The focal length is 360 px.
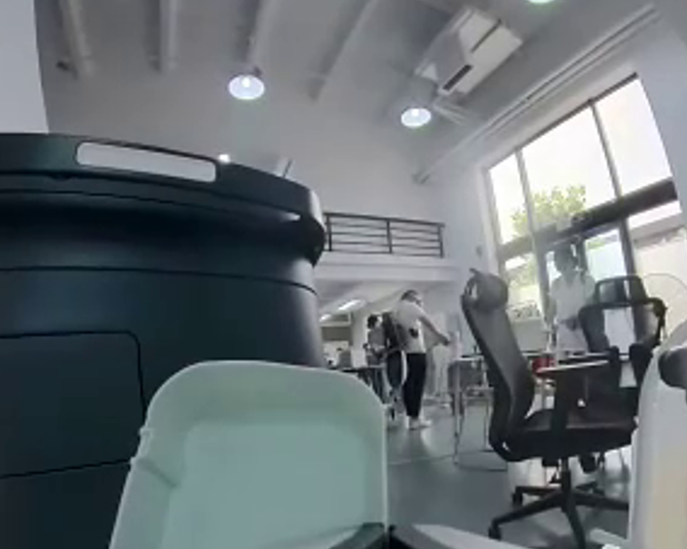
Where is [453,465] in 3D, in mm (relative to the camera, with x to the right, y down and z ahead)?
(770, 1332, 2247)

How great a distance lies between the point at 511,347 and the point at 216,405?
5.151ft

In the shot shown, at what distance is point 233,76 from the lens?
16.724 feet

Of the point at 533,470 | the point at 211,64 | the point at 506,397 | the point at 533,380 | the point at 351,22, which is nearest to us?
the point at 506,397

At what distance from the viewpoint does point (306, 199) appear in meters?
0.449

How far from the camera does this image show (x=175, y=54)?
514.0 centimetres

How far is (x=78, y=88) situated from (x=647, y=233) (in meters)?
8.053

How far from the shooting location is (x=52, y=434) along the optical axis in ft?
0.853

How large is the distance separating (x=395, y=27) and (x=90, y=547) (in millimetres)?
5999

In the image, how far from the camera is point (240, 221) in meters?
0.414

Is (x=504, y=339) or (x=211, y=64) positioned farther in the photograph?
(x=211, y=64)

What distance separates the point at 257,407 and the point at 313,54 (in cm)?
630.2

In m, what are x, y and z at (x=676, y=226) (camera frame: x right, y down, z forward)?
(3.987, -0.776, 3.481)

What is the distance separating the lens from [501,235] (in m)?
6.263

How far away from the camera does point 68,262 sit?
1.019ft

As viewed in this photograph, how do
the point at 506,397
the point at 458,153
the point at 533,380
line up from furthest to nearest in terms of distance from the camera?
the point at 458,153 > the point at 533,380 > the point at 506,397

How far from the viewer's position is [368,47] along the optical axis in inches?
204.59

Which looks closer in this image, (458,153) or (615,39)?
(615,39)

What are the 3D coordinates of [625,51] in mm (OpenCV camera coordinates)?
(3326, -2928, 3536)

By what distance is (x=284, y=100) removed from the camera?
5976mm

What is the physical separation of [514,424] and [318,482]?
4.563 feet

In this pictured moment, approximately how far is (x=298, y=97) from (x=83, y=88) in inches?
130.80
